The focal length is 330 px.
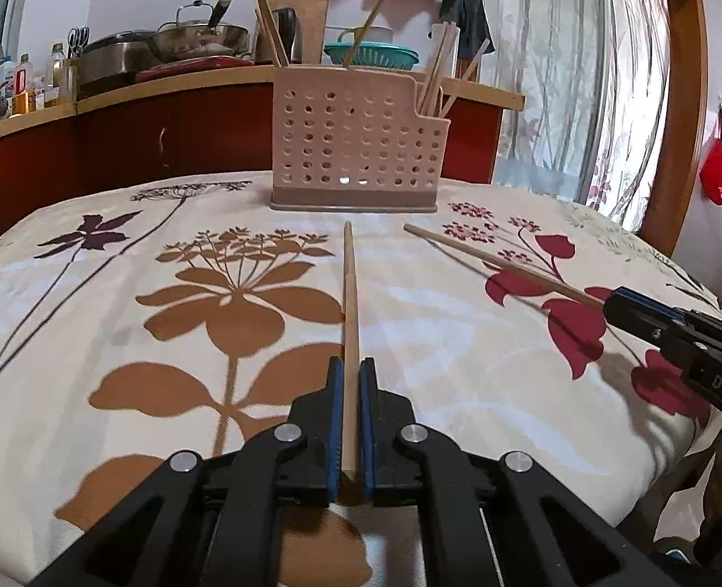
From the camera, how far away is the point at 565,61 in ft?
3.54

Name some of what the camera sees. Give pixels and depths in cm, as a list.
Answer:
- curtained door (559, 61): 108.8 cm
- perforated plastic holder (353, 148): 30.3 cm
- slim wooden chopstick (350, 316): 17.1 cm
- floral cloth (82, 316): 15.5 cm

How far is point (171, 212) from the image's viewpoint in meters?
0.31

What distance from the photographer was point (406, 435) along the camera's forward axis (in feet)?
0.26

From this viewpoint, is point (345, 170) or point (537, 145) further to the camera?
point (537, 145)

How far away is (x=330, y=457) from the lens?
73mm

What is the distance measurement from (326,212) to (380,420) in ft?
0.88

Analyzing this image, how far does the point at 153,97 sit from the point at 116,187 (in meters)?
0.27

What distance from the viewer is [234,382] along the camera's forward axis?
0.14 m

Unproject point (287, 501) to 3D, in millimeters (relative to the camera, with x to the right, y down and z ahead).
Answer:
(-16, 48, 64)

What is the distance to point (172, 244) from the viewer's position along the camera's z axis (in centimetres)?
24.5

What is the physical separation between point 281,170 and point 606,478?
1.135ft

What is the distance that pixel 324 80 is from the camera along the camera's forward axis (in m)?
0.26

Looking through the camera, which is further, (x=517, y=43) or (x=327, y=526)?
(x=517, y=43)

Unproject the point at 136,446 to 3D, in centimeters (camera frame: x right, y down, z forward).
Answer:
(-8.8, 6.1, 9.9)

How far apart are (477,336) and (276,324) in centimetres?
11.1

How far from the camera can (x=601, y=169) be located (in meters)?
1.33

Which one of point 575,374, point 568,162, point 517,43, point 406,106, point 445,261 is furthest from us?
point 568,162
